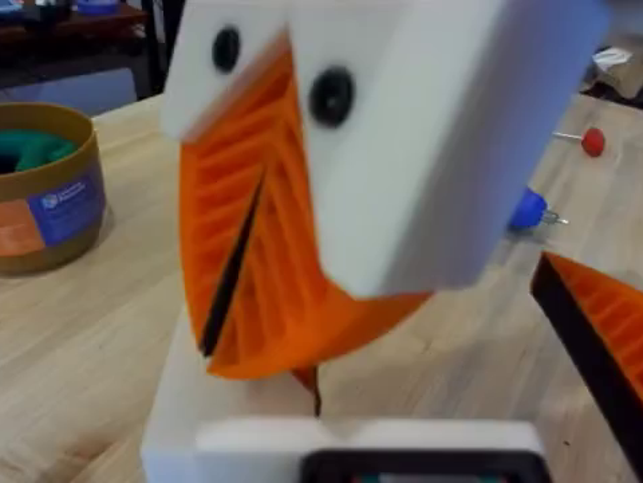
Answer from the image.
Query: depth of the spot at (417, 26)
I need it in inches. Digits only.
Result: 3.2
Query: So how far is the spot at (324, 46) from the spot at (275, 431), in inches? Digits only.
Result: 2.8
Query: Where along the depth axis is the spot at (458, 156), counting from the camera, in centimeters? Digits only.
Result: 8.2
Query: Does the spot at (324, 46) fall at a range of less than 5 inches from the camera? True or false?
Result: true
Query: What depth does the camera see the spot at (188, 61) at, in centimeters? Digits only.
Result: 14.0
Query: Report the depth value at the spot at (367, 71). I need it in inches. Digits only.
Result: 3.5
